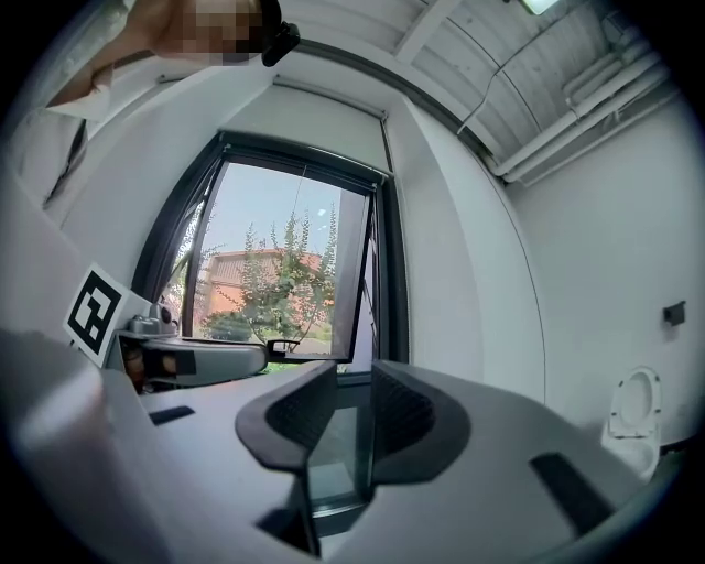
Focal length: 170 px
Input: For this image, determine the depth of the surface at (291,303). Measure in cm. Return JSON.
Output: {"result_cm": 60.4}
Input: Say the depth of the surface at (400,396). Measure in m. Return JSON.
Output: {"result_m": 0.071}
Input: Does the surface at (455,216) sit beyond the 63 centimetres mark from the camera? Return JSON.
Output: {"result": false}
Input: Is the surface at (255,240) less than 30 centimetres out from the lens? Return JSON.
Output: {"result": false}
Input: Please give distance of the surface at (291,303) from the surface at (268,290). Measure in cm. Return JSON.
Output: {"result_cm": 9.9}
